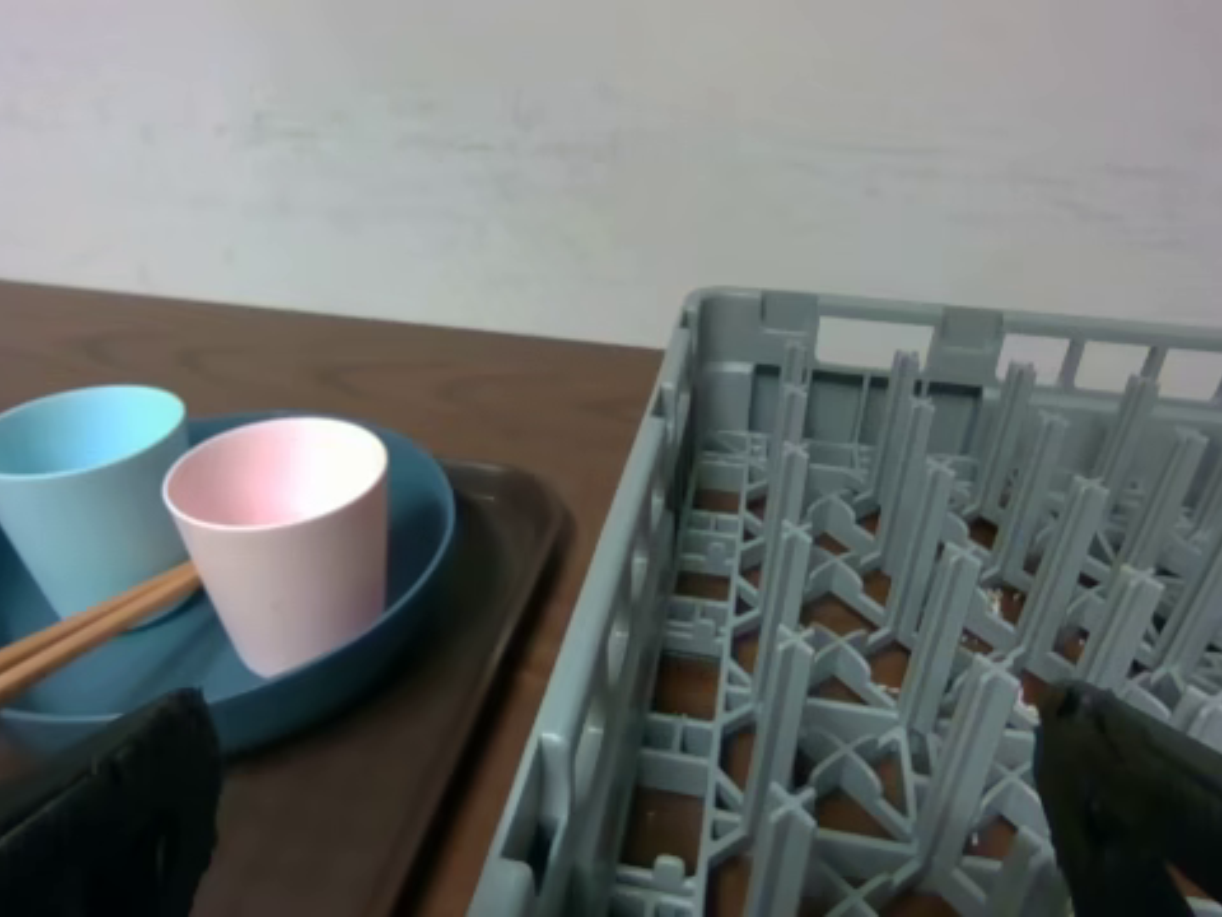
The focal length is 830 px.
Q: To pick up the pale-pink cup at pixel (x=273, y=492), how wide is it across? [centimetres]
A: About 6.9 centimetres.
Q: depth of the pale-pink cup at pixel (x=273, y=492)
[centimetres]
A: About 32.3 centimetres.
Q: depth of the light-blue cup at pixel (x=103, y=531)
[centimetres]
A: About 30.0 centimetres.
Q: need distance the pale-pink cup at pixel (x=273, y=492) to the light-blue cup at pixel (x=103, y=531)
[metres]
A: About 0.060 metres.
